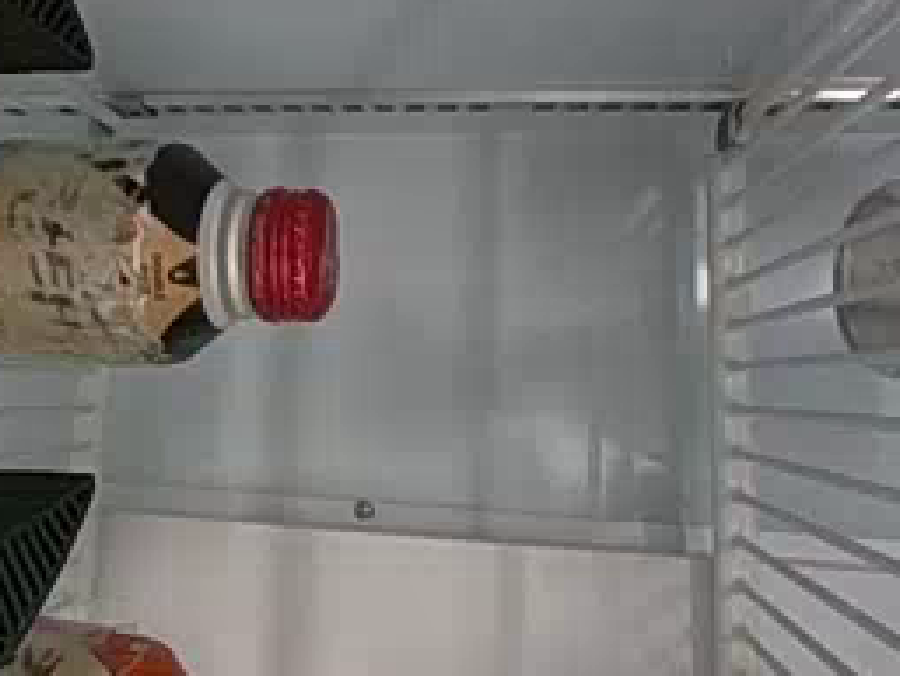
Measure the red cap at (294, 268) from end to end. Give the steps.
Physical size: about 3.5 cm
Endpoints: (294, 190), (294, 320)
Size in pixels = 320 - 190 = 130 px
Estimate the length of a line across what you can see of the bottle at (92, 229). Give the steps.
Physical size: about 5.7 cm
Endpoints: (92, 145), (92, 355)
Size in pixels = 355 - 145 = 210 px
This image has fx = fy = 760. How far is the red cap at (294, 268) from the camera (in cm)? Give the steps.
Depth = focal length * physical size / size in pixels = 760 * 3.5 / 130 = 20.5 cm
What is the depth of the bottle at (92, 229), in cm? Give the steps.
Depth = focal length * physical size / size in pixels = 760 * 5.7 / 210 = 20.6 cm
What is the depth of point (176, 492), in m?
0.362
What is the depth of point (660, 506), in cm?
33.1
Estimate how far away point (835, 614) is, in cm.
29.7
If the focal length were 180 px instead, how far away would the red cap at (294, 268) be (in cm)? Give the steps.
Depth = focal length * physical size / size in pixels = 180 * 3.5 / 130 = 4.8 cm
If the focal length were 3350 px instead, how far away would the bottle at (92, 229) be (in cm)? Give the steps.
Depth = focal length * physical size / size in pixels = 3350 * 5.7 / 210 = 90.9 cm
